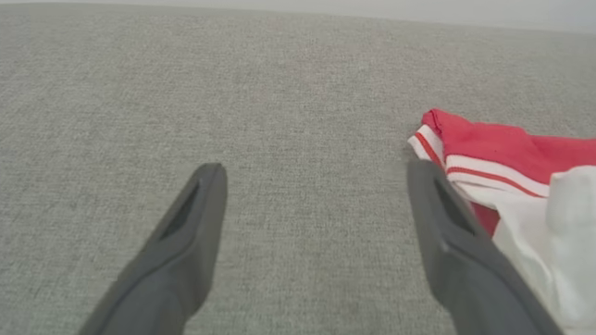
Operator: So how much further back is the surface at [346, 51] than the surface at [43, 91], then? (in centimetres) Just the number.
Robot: 4
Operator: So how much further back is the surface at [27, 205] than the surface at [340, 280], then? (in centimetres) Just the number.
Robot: 3
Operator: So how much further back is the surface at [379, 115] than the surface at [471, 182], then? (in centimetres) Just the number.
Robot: 7
